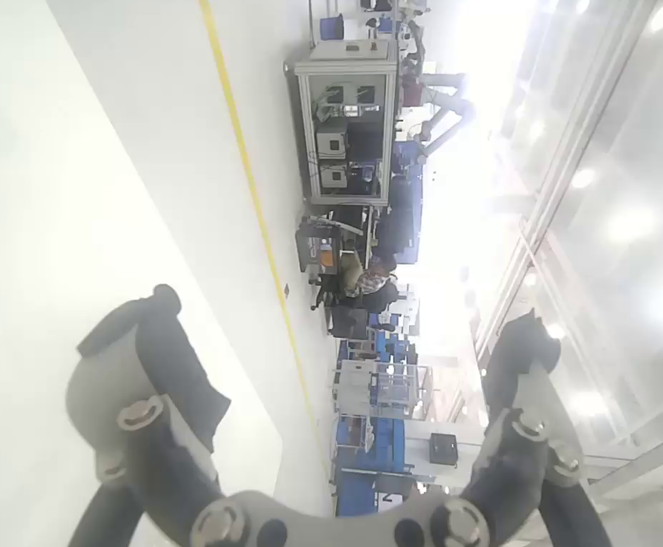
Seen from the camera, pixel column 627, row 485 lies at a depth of 3.54 m.
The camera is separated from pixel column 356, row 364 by 5.63 m.
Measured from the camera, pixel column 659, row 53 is 3.94 m away.
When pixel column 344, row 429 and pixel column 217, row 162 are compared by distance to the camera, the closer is pixel column 217, row 162.
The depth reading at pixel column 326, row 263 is 3.43 m.
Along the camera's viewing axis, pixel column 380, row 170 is 3.28 m out.
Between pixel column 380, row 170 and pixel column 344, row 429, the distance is 4.61 m.
